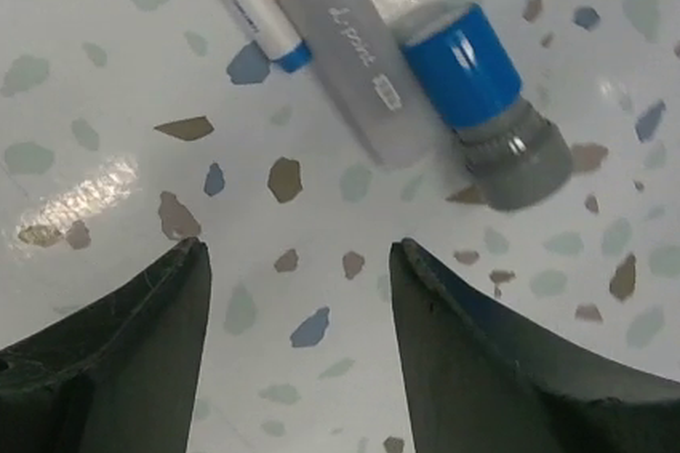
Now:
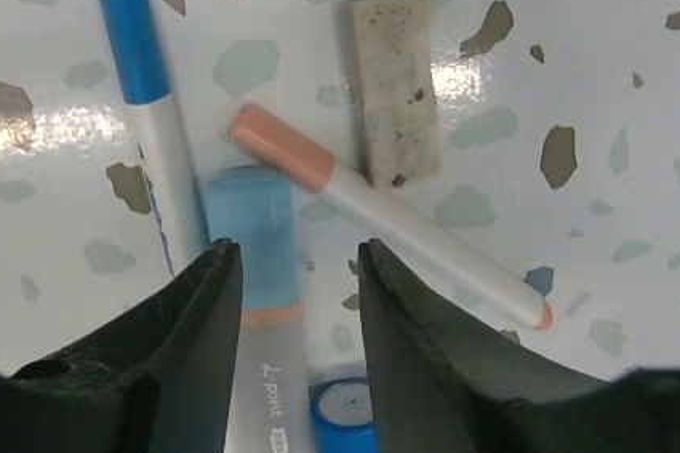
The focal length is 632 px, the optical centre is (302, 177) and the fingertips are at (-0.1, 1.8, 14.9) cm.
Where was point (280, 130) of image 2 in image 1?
out of view
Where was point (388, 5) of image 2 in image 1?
out of view
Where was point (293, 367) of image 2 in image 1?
[359, 5]
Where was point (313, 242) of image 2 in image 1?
out of view
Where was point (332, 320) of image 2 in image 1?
out of view
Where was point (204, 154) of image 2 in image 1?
out of view
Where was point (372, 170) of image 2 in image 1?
out of view
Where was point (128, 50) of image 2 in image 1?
out of view
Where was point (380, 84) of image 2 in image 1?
out of view
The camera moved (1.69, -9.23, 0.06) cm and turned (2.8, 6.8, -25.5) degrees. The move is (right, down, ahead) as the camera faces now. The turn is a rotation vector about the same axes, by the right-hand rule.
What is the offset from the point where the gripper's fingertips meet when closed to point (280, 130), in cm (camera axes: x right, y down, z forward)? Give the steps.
In image 1: out of view, so can't triangulate
Estimated depth ~ 17.5 cm
Right of the camera = (x - centre x) * depth / focal length = (280 - 302) * 17.5 / 632 = -0.6 cm
Down from the camera = (y - centre y) * depth / focal length = (130 - 177) * 17.5 / 632 = -1.3 cm
Offset = (right, down, depth) - fingertips = (-0.6, -1.3, 17.5) - (-0.1, 1.8, 14.9) = (-0.5, -3.1, 2.6) cm
Between the fingers? no
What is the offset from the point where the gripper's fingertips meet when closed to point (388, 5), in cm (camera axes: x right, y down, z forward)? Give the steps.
In image 1: out of view, so can't triangulate
Estimated depth ~ 16.3 cm
Right of the camera = (x - centre x) * depth / focal length = (388 - 302) * 16.3 / 632 = 2.2 cm
Down from the camera = (y - centre y) * depth / focal length = (5 - 177) * 16.3 / 632 = -4.4 cm
Offset = (right, down, depth) - fingertips = (2.2, -4.4, 16.3) - (-0.1, 1.8, 14.9) = (2.3, -6.2, 1.4) cm
Between the fingers? no
